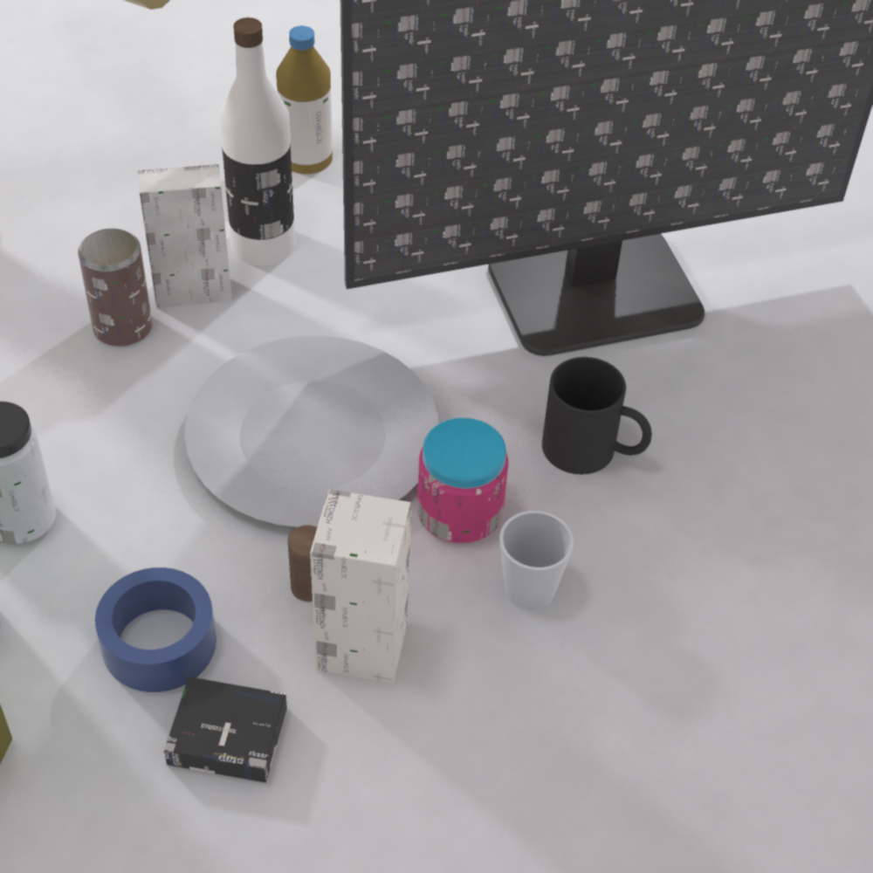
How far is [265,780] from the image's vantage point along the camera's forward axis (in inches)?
52.65

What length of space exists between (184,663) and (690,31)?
2.576ft

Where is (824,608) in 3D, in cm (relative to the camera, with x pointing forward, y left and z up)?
(148.3, -37.8, -16.8)

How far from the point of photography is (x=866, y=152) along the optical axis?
194.9cm

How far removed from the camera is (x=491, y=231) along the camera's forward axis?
1.64 meters

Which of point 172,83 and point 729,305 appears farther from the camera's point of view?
point 172,83

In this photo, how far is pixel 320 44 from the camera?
2.06 metres

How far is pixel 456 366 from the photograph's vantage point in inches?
66.10

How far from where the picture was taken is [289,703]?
139.5 centimetres

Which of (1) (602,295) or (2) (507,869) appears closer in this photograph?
(2) (507,869)

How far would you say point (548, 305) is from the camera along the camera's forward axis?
1732 millimetres

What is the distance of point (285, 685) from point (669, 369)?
574 mm

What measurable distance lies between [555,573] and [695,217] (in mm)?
507

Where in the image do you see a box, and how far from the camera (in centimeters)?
[185,234], 164.8 centimeters

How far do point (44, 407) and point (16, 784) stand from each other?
0.45 metres

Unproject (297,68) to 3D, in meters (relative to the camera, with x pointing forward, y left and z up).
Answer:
(1.779, 0.163, 0.430)

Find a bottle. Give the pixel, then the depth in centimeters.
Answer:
[257, 156], 165.3 centimeters

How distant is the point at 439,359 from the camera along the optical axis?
1685mm

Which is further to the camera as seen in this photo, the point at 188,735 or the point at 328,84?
the point at 328,84
